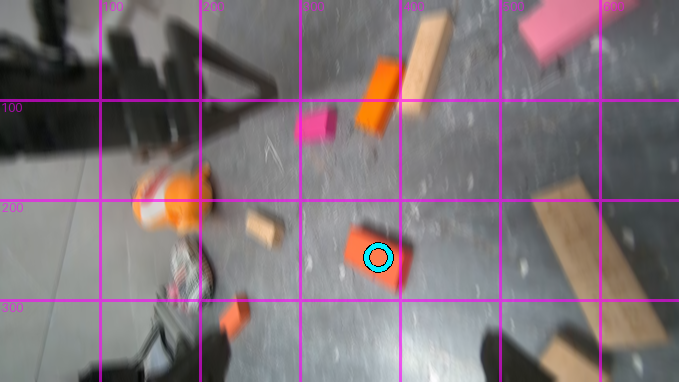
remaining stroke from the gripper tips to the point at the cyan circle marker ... 10.9 centimeters
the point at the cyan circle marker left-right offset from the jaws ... right by 1.5 centimeters
